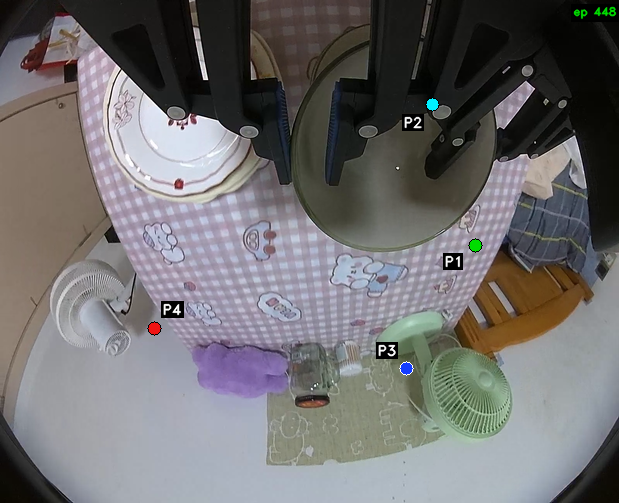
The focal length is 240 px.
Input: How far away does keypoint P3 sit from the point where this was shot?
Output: Roughly 0.530m.
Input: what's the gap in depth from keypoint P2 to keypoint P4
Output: Roughly 0.561m.
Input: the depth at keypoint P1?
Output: Roughly 0.372m.
